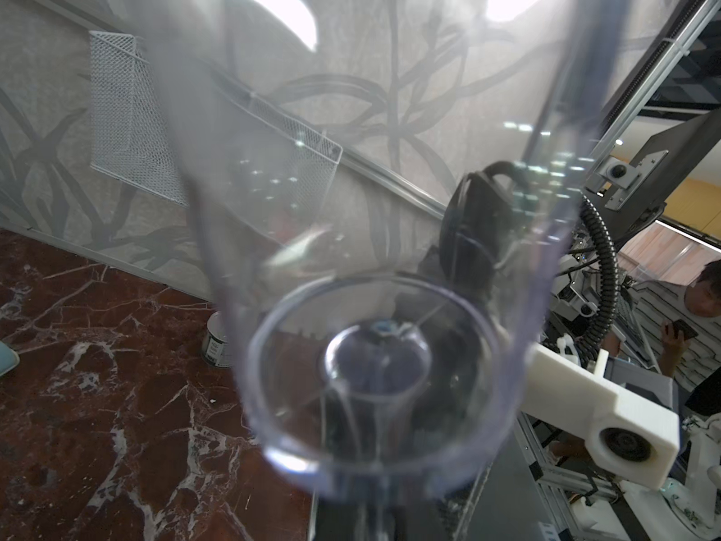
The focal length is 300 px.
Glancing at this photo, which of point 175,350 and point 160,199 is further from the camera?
point 160,199

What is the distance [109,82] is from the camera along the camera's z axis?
448 millimetres

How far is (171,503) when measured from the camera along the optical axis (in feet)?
1.271

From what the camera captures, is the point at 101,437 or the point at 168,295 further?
the point at 168,295

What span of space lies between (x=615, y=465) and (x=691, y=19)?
2.291 ft

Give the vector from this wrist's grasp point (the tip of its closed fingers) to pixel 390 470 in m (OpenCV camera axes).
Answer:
(0.004, 0.015, 0.012)

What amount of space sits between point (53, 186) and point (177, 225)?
0.218 meters

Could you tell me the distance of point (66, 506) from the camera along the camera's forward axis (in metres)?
0.352

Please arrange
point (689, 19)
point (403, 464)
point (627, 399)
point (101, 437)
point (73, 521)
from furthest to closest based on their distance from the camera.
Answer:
point (689, 19), point (101, 437), point (73, 521), point (627, 399), point (403, 464)

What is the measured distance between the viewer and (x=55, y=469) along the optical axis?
0.372 meters

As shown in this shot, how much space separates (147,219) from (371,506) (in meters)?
0.746

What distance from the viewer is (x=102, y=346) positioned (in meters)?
0.495

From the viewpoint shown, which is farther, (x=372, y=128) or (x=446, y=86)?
(x=372, y=128)

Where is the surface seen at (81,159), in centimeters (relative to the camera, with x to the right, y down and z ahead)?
(-51.4, -19.3, 60.1)

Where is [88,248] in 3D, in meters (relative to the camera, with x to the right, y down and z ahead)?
(-0.574, -0.044, 0.686)

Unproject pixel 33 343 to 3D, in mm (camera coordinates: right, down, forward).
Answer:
(-457, 95, 461)

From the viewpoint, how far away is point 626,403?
0.456ft

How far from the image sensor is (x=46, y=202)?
64.0 cm

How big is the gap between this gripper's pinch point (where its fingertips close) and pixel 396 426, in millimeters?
48

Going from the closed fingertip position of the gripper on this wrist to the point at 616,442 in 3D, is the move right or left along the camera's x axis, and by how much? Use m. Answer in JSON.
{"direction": "right", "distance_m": 0.126}

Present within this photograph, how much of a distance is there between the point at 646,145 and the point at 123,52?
95.6cm

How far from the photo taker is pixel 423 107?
56.5 centimetres

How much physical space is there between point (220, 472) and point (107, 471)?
12.5 cm

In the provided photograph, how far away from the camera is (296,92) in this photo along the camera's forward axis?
0.534 metres

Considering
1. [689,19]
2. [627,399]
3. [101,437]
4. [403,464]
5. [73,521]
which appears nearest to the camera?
[403,464]

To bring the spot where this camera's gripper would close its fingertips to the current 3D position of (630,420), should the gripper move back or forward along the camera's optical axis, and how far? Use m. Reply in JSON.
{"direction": "forward", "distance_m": 0.041}

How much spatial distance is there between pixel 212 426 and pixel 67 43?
609 mm
